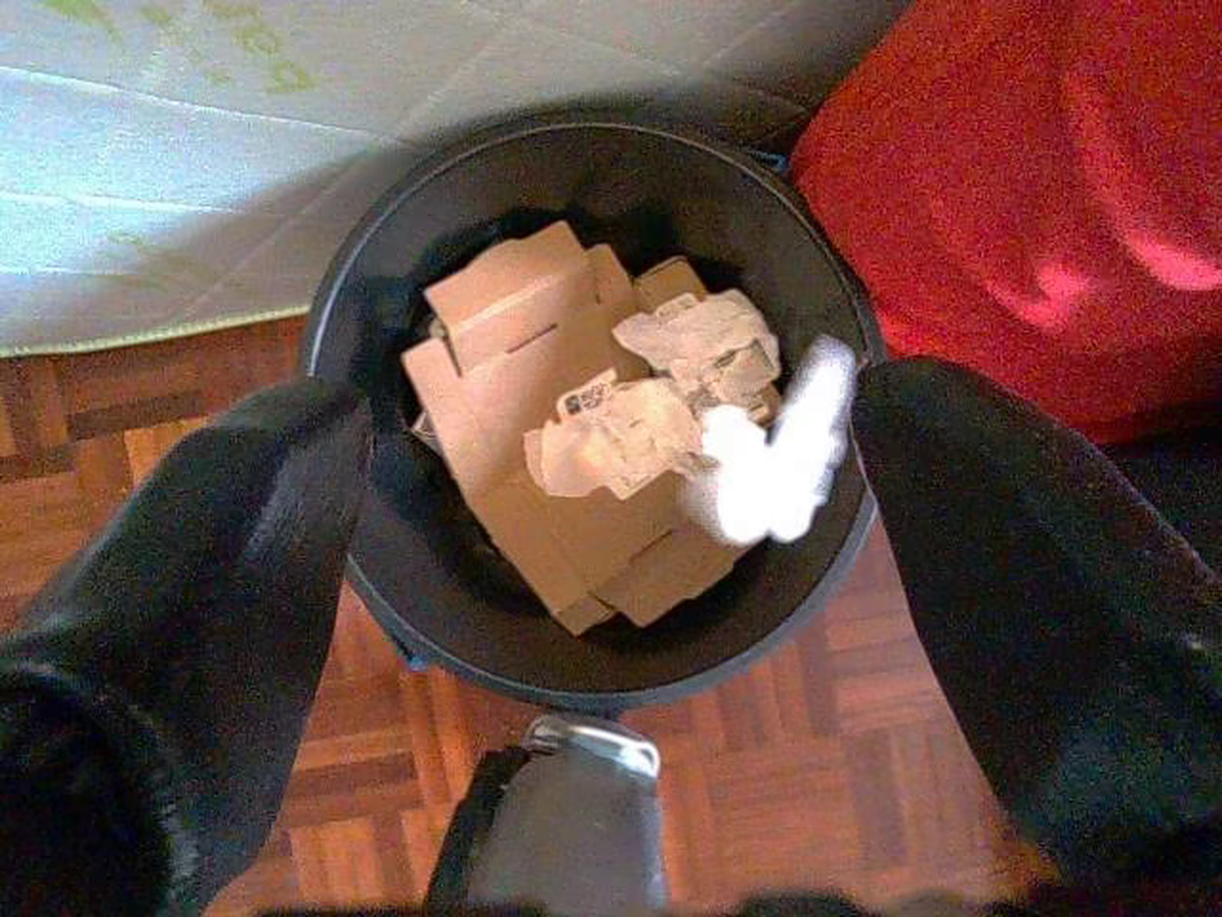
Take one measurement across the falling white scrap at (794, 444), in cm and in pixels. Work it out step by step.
Physical size ≈ 7.8 cm
Edge pixels: (703, 420), (845, 458)
Apparent size = √((845 - 703)² + (458 - 420)²) = 147 px
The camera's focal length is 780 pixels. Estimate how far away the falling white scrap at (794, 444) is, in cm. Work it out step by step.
Depth = focal length · physical size / apparent size = 780 · 7.8 / 147 = 41.4 cm
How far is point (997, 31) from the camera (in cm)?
24.1
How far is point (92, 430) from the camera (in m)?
0.647
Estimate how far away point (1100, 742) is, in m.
0.061
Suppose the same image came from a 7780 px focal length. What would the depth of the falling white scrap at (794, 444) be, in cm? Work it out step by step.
Depth = focal length · physical size / apparent size = 7780 · 7.8 / 147 = 412.8 cm
